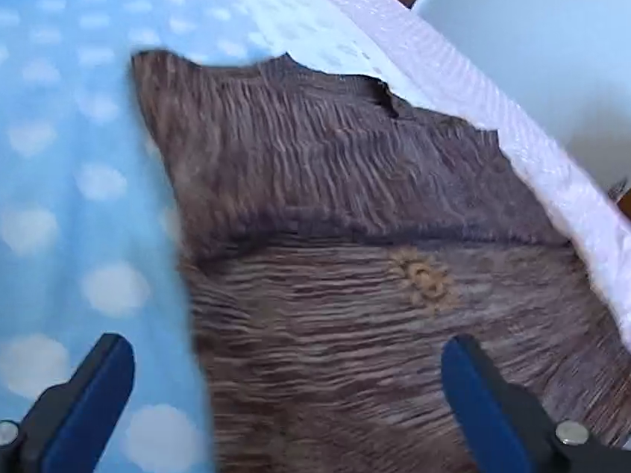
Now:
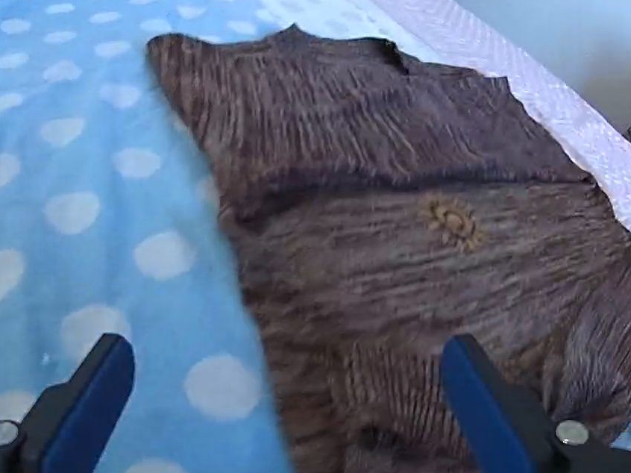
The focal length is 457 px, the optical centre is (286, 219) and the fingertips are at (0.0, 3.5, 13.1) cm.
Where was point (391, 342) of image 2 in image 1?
[345, 408]
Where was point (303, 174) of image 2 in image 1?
[274, 217]
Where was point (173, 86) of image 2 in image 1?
[151, 105]
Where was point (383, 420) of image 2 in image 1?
out of view
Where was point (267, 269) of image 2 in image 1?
[223, 317]
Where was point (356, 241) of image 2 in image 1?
[321, 295]
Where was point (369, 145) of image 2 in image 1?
[347, 190]
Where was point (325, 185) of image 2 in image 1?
[296, 231]
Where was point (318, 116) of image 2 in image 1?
[297, 154]
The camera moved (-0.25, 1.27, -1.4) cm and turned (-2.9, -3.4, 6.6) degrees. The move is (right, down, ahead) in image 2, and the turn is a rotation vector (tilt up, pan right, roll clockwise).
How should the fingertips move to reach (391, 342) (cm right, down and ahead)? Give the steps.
In image 1: (345, 408)
Lens distortion: too large to triangulate
Depth ≈ 21.0 cm
Right of the camera ≈ 5.0 cm
Down from the camera ≈ 5.9 cm
From the fingertips = (right, down, depth) − fingertips = (5.0, 5.9, 21.0) − (0.0, 3.5, 13.1) = (5.0, 2.4, 7.9) cm
If I closed now, would that point be between the fingertips? no
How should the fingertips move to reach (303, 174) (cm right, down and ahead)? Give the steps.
In image 1: (274, 217)
Lens distortion: small
Corrected for the turn = (274, 217) rotated by (2.9, 3.4, -6.6) degrees = (300, 194)
Shift in y = 194 − 174 = 20 px
Pixels from centre = 194 − 219 = -25 px
Depth = (focal length × move down − pixels from centre × move ahead) / shift = (457 × 1.27 − (-25) × (-1.4)) / 20 = (580.39 − 35) / 20 = 545.39 / 20 = 27.3 cm
Right of the camera = (x − centre x) × depth / focal length = (303 − 286) × 27.3 / 457 = 1.0 cm
Down from the camera = (y − centre y) × depth / focal length = (174 − 219) × 27.3 / 457 = -2.7 cm
From the fingertips = (right, down, depth) − fingertips = (1.0, -2.7, 27.3) − (0.0, 3.5, 13.1) = (1.0, -6.2, 14.2) cm
If I closed now, would that point be between the fingertips? no
